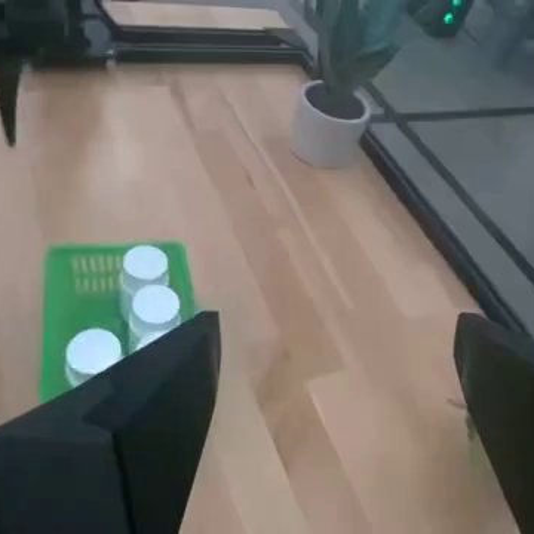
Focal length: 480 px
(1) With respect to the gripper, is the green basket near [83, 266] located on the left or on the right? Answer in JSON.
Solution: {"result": "left"}
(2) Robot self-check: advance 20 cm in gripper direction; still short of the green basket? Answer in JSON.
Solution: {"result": true}
